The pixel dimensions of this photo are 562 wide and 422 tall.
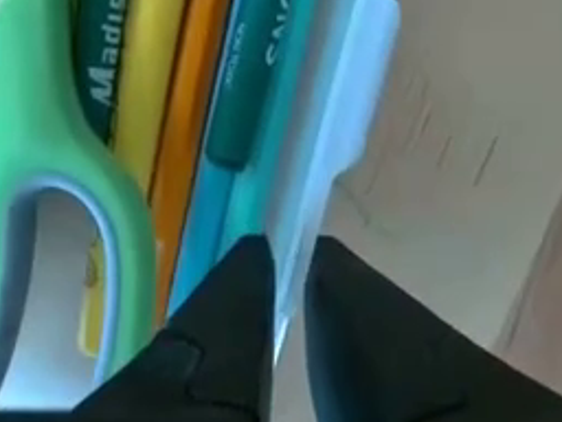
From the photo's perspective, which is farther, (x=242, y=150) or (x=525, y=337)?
(x=525, y=337)

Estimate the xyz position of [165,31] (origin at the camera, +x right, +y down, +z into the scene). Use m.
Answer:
(-0.018, -0.027, 0.105)

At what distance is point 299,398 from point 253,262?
2.52 inches

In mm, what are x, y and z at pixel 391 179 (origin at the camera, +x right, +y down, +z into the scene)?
(21, -6, 136)

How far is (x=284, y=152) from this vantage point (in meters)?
0.113

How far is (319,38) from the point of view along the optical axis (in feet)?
0.358

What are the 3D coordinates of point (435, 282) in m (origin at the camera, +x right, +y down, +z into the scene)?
(0.030, 0.014, 0.143)

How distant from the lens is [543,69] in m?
0.129

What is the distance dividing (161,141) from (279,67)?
0.022 metres

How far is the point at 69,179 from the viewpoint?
3.85 inches

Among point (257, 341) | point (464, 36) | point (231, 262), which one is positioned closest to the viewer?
point (257, 341)

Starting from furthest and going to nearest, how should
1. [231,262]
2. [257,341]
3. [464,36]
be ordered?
[464,36], [231,262], [257,341]

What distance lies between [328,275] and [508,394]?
0.114 feet

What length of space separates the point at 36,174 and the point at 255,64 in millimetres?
37

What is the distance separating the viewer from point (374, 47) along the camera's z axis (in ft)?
0.374

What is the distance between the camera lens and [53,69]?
0.320 ft

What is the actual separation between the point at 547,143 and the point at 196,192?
0.066m

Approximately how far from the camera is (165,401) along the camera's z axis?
61 mm

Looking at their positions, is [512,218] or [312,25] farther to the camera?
[512,218]

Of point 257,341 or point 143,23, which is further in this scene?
point 143,23

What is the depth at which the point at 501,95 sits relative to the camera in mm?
131

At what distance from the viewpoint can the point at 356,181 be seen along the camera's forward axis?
5.38 inches

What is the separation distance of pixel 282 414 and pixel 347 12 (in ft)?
0.282
